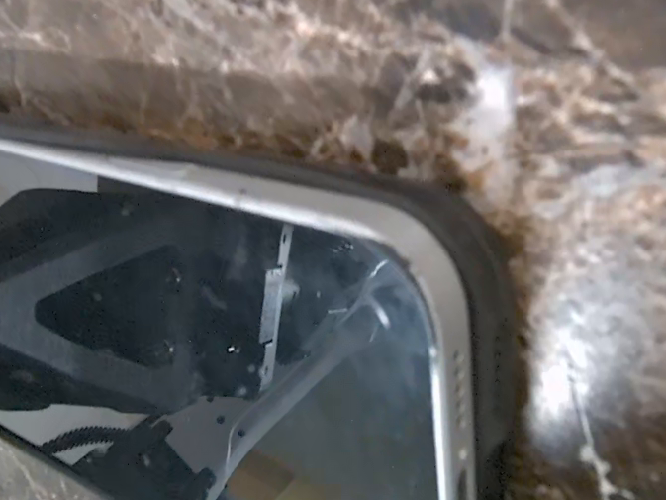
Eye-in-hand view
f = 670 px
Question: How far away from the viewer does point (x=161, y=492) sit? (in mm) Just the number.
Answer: 136

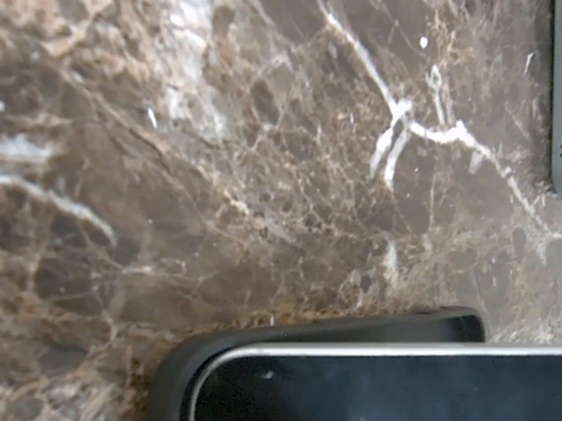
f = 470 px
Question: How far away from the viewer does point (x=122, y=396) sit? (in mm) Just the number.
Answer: 91

